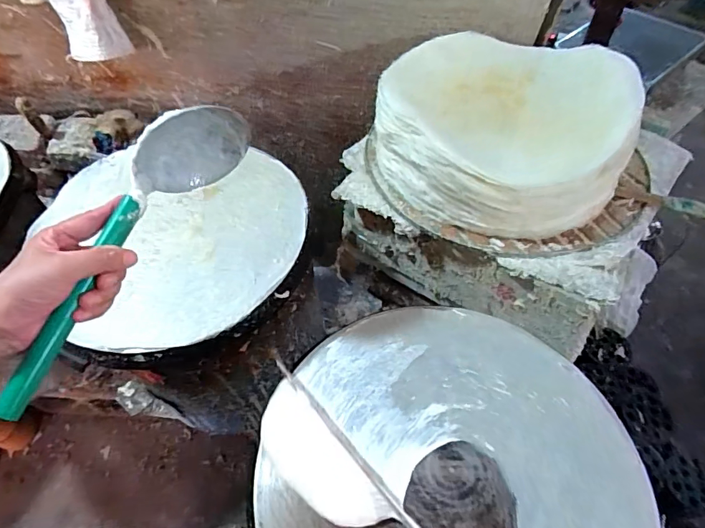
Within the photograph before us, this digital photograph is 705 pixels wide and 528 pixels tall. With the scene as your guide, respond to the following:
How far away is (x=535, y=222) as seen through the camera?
2.071ft

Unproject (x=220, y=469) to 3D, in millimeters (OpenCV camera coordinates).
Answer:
(-381, 594, 1288)

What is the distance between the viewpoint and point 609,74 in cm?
62.0

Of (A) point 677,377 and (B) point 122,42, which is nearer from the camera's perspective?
(B) point 122,42

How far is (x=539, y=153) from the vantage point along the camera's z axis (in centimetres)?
60.5

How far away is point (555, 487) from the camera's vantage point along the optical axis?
0.43 metres

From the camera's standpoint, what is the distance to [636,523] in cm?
40.9

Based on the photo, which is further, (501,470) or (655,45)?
(655,45)

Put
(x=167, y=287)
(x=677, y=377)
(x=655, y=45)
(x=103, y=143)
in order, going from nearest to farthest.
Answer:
(x=167, y=287)
(x=103, y=143)
(x=655, y=45)
(x=677, y=377)

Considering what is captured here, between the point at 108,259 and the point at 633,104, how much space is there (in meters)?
0.64

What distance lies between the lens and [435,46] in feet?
2.54

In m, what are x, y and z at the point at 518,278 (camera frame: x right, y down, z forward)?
(0.242, 0.020, 0.651)

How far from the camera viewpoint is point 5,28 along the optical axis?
928mm

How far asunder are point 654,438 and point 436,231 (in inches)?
22.85

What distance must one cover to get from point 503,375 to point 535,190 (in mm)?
249

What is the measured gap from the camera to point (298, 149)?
1195 mm

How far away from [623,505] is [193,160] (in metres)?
0.54

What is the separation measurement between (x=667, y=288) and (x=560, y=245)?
3.145 ft

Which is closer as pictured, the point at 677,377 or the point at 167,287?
the point at 167,287

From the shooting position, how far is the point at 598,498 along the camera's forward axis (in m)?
0.42

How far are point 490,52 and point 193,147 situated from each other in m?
0.54

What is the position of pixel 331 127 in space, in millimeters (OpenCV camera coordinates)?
(-51, -339, 1109)

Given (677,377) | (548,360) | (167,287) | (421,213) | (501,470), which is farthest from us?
(677,377)
